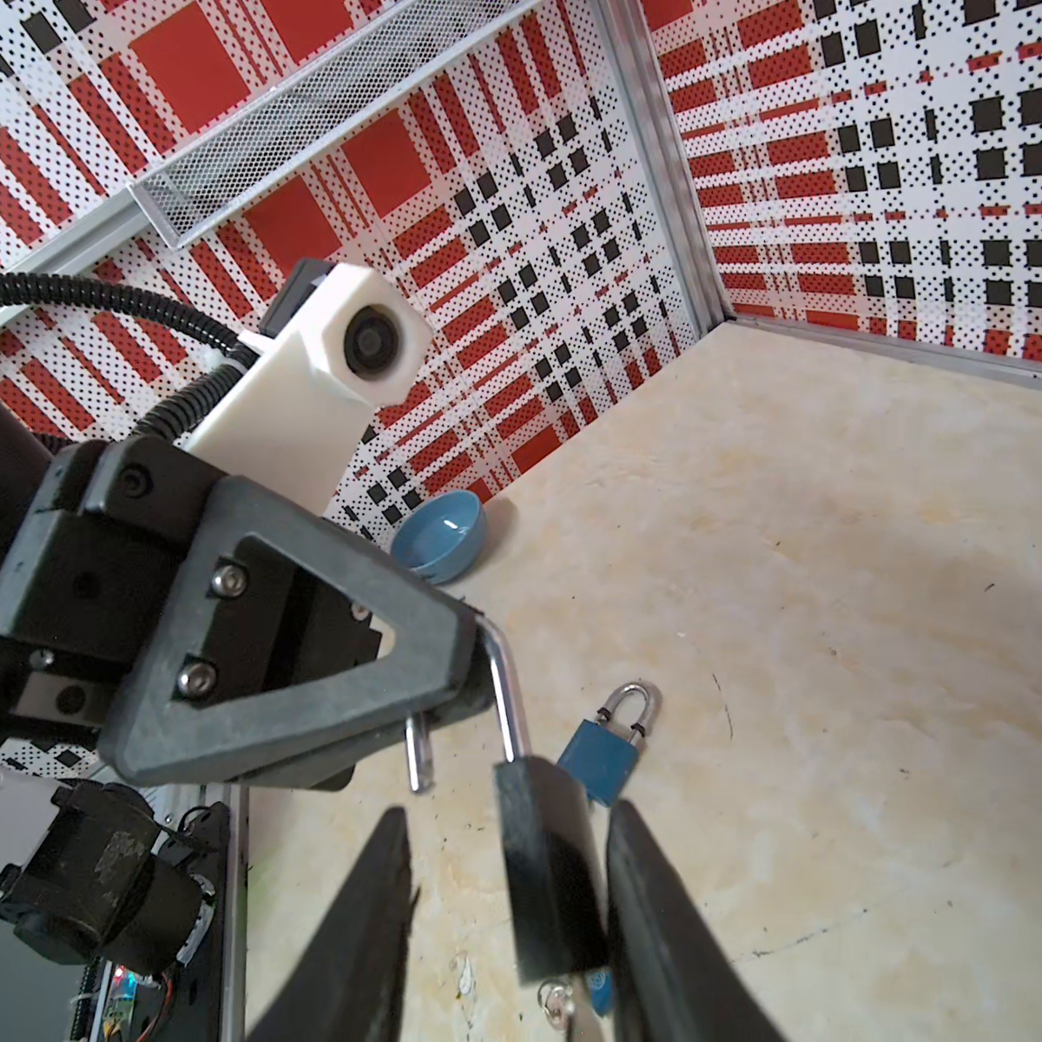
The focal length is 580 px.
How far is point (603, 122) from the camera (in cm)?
66.2
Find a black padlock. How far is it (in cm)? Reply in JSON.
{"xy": [546, 884], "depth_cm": 8.1}
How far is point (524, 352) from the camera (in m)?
0.726
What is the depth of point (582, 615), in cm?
49.8
